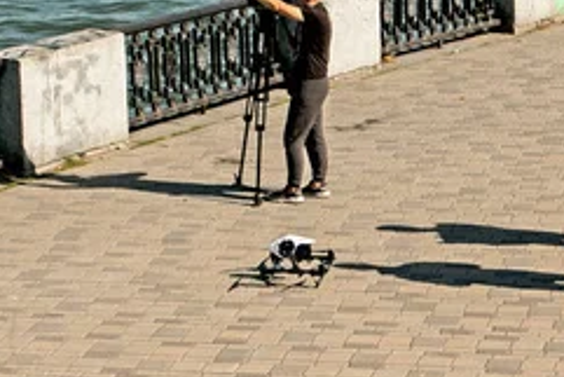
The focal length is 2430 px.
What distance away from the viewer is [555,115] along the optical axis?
1674 centimetres

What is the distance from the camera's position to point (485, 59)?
62.0 ft

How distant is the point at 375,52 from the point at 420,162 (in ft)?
10.4

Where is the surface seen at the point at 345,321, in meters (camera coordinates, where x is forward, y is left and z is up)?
(12.01, -0.31, -0.66)

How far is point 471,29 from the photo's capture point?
776 inches

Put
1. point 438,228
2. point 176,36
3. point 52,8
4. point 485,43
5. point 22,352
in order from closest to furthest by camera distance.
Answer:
1. point 22,352
2. point 438,228
3. point 176,36
4. point 485,43
5. point 52,8

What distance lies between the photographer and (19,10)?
31365mm

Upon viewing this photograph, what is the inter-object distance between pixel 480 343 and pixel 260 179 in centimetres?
366

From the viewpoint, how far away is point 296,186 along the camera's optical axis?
568 inches

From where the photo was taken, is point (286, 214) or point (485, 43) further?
point (485, 43)

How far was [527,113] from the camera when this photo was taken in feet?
55.2

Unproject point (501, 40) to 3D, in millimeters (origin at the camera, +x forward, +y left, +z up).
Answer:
(19735, -1790, 1199)

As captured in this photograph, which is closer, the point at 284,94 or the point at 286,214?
the point at 286,214

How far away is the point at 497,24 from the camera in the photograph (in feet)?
66.0

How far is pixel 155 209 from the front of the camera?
14.4 m

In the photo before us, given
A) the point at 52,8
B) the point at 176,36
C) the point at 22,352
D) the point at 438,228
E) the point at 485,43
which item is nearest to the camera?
the point at 22,352

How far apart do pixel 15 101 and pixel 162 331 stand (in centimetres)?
353

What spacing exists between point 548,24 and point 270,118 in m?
4.63

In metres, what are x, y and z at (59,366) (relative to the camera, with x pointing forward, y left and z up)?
(11.42, 1.05, -0.84)

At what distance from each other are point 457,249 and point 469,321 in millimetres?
1387

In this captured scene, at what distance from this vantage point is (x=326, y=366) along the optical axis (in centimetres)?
1130

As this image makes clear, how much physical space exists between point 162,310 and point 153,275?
0.68 m
